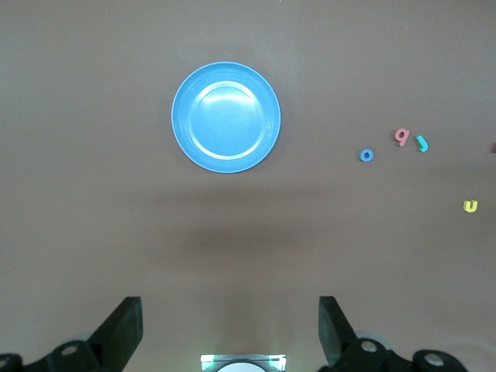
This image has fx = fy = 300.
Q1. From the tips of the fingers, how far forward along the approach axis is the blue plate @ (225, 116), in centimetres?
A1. Close to 41 centimetres.

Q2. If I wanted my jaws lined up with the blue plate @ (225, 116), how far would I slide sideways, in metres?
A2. Around 0.04 metres to the left.

